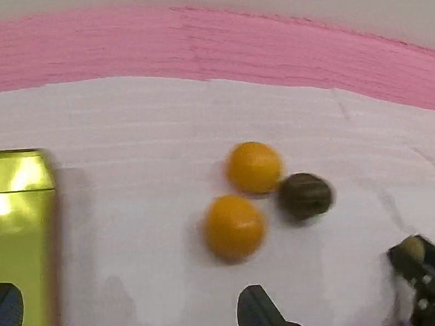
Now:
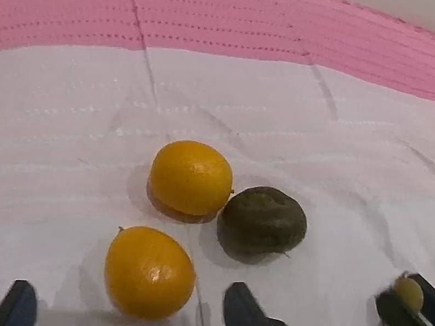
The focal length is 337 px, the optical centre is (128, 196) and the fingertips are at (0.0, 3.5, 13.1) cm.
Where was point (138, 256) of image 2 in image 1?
[231, 209]
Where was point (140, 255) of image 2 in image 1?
[232, 209]
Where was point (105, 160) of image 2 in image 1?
[189, 157]
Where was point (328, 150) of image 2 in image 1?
[348, 151]
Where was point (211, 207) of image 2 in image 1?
[269, 187]
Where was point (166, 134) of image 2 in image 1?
[231, 139]
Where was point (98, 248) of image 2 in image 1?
[193, 215]
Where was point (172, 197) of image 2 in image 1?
[243, 180]
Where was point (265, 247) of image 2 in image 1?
[309, 213]
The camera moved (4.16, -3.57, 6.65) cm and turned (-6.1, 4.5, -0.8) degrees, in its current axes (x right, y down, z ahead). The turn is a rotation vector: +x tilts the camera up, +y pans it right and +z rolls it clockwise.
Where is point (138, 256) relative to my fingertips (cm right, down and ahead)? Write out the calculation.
In image 1: (231, 209)
Lens distortion: small
With the camera's turn undone = (231, 209) rotated by (6.1, -4.5, 0.8) degrees = (203, 174)
Parallax in y = 174 − 256 = -82 px
Pixels from centre = 174 − 196 = -22 px
Depth = (focal length × move down − pixels from centre × move ahead) ÷ parallax = (337 × (-3.57) − (-22) × 6.65) ÷ (-82) = (-1203.09 − (-146.3)) ÷ (-82) = -1056.79 ÷ (-82) = 12.9 cm
Right of the camera = (x − centre x) × depth ÷ focal length = (138 − 128) × 12.9 ÷ 337 = 0.4 cm
Down from the camera = (y − centre y) × depth ÷ focal length = (256 − 196) × 12.9 ÷ 337 = 2.3 cm
From the fingertips = (right, down, depth) − fingertips = (0.4, 2.3, 12.9) − (0.0, 3.5, 13.1) = (0.4, -1.2, -0.2) cm
Between the fingers? maybe
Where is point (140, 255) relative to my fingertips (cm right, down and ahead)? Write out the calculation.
In image 1: (232, 209)
Lens distortion: small
With the camera's turn undone = (232, 209) rotated by (6.1, -4.5, 0.8) degrees = (204, 174)
Parallax in y = 174 − 255 = -81 px
Pixels from centre = 174 − 196 = -22 px
Depth = (focal length × move down − pixels from centre × move ahead) ÷ parallax = (337 × (-3.57) − (-22) × 6.65) ÷ (-81) = (-1203.09 − (-146.3)) ÷ (-81) = -1056.79 ÷ (-81) = 13.0 cm
Right of the camera = (x − centre x) × depth ÷ focal length = (140 − 128) × 13.0 ÷ 337 = 0.5 cm
Down from the camera = (y − centre y) × depth ÷ focal length = (255 − 196) × 13.0 ÷ 337 = 2.3 cm
From the fingertips = (right, down, depth) − fingertips = (0.5, 2.3, 13.0) − (0.0, 3.5, 13.1) = (0.5, -1.2, -0.1) cm
Between the fingers? maybe
